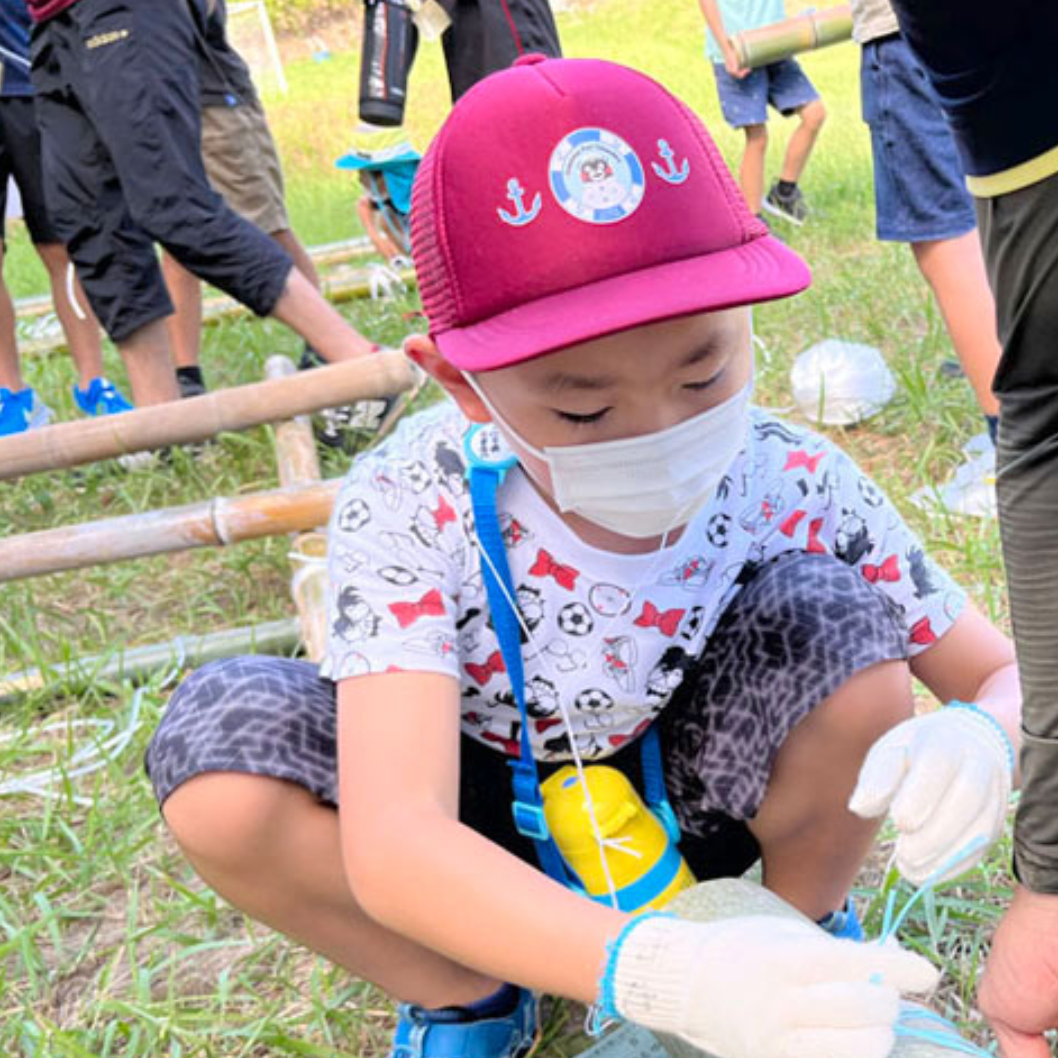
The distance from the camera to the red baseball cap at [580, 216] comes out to 1.04 m.
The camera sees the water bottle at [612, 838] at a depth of 1.18 m.
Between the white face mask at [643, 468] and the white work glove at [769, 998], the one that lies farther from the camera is the white face mask.
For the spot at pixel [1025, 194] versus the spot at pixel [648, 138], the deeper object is the spot at pixel [648, 138].
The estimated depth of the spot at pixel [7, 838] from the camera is 1.58 m.
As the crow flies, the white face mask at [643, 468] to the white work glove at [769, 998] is 0.30 m.
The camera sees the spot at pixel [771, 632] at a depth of 1.21 m.
